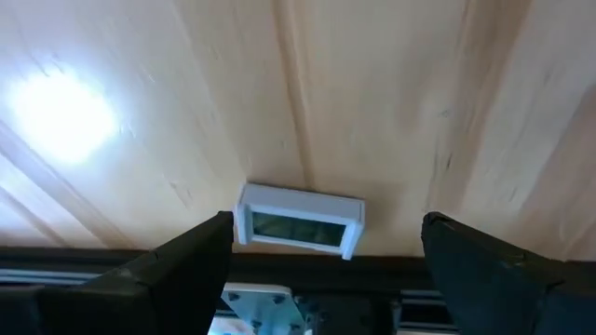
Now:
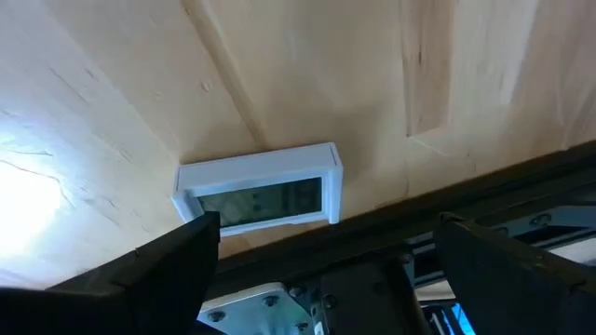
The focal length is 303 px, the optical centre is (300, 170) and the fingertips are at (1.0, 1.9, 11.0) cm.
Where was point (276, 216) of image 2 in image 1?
[303, 240]
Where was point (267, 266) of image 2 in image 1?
[284, 272]
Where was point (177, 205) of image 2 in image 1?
[237, 213]
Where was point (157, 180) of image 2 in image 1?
[225, 188]
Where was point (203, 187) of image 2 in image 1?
[259, 206]
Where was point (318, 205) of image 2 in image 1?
[337, 242]
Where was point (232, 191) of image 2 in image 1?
[279, 215]
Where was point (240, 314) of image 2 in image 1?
[251, 301]
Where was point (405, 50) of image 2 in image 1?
[438, 151]
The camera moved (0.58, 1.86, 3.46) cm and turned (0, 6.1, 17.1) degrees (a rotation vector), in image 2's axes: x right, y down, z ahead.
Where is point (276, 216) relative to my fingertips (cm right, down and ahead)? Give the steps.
Same point in image 1: (303, 240)
Lens distortion: small
With the camera's turn undone = (303, 240) rotated by (0, -6.1, -17.1) degrees = (292, 241)
Parallax in y = 241 - 216 = 25 px
Pixels from centre = 241 - 170 = 71 px
Depth = (focal length · move down - pixels from centre · move ahead) / parallax = (303 · 1.86 - 71 · 3.46) / 25 = (563.58 - 245.66) / 25 = 317.92 / 25 = 12.7 cm
Right of the camera = (x - centre x) · depth / focal length = (276 - 300) · 12.7 / 303 = -1.0 cm
Down from the camera = (y - centre y) · depth / focal length = (216 - 170) · 12.7 / 303 = 1.9 cm
Offset = (right, down, depth) - fingertips = (-1.0, 1.9, 12.7) - (1.0, 1.9, 11.0) = (-2.0, 0.0, 1.7) cm
Between the fingers? no
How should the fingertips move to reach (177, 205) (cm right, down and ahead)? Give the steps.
Same point in image 1: (237, 213)
Lens distortion: small
With the camera's turn undone = (237, 213) rotated by (0, -6.1, -17.1) degrees = (219, 236)
Parallax in x = 219 - 177 = 42 px
Pixels from centre = 219 - 300 = -81 px
Depth = (focal length · move right - pixels from centre · move ahead) / parallax = (303 · 0.58 - (-81) · 3.46) / 42 = (175.74 - (-280.26)) / 42 = 456 / 42 = 10.9 cm
Right of the camera = (x - centre x) · depth / focal length = (177 - 300) · 10.9 / 303 = -4.4 cm
Down from the camera = (y - centre y) · depth / focal length = (205 - 170) · 10.9 / 303 = 1.3 cm
Offset = (right, down, depth) - fingertips = (-4.4, 1.3, 10.9) - (1.0, 1.9, 11.0) = (-5.4, -0.6, -0.1) cm
Between the fingers? no
